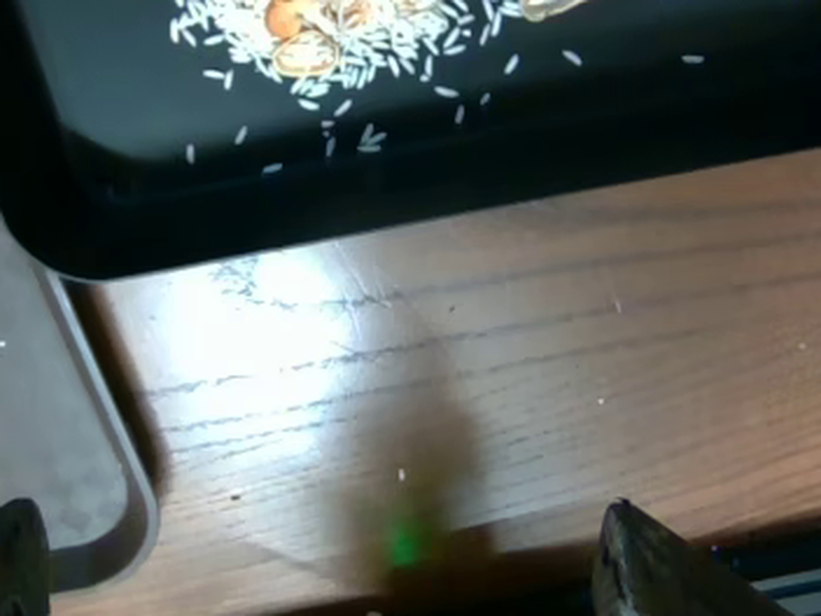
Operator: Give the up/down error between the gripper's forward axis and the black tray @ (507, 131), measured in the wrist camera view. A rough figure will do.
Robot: I'd say 18 millimetres up.
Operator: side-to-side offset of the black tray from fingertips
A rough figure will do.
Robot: Should be 60 millimetres right.
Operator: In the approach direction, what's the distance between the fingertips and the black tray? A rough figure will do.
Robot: Close to 165 millimetres.
